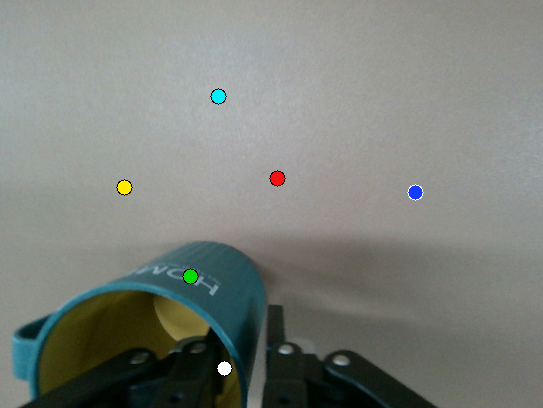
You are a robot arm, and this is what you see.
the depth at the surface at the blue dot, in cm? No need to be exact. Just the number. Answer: 20
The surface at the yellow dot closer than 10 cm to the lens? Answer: No
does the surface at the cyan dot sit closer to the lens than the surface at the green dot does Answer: No
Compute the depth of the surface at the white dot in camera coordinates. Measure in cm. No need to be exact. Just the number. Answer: 14
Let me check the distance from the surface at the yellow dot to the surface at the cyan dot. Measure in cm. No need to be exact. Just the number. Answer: 8
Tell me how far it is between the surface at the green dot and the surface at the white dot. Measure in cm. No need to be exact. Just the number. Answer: 4
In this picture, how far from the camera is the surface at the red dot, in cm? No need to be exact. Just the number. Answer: 20
